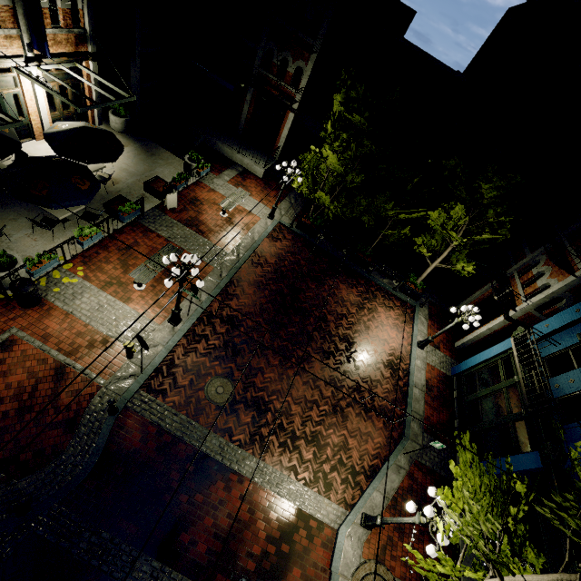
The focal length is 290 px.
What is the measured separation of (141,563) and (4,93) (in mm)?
17230

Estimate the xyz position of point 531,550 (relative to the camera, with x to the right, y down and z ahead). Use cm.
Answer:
(588, 635, 709)

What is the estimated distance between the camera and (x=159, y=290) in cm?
1154

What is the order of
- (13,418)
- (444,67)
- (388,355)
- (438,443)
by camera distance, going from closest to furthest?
(13,418) < (438,443) < (388,355) < (444,67)

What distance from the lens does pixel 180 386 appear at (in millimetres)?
9844

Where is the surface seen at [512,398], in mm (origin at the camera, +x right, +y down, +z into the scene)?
(8846, 4288, 11578)

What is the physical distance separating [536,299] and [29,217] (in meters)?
21.6

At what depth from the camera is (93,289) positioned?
415 inches

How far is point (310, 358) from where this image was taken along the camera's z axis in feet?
41.1

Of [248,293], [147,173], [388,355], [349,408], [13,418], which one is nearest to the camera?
[13,418]

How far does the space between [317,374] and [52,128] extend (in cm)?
1464

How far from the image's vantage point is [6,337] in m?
8.67

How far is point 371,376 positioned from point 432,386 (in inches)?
135

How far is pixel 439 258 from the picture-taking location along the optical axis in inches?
621

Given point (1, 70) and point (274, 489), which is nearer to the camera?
point (274, 489)

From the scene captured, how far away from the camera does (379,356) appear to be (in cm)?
1411

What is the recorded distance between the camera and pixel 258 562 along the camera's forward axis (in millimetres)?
7926

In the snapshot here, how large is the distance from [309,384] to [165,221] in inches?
393

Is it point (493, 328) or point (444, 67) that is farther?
point (444, 67)

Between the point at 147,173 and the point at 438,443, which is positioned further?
the point at 147,173

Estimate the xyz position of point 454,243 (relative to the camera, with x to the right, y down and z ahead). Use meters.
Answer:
(7.91, -2.26, 14.02)

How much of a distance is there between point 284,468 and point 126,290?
28.1ft

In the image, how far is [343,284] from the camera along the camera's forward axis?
16.3m
